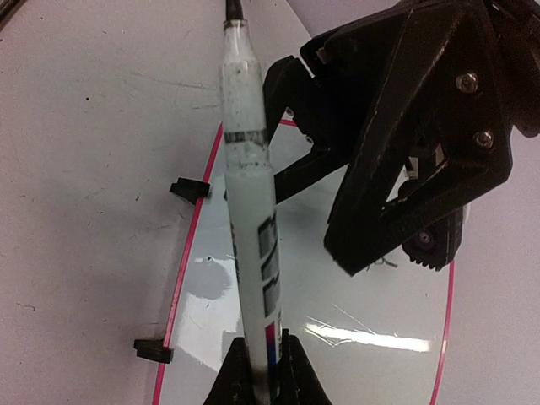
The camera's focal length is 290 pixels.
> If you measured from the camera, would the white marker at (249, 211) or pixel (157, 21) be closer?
white marker at (249, 211)
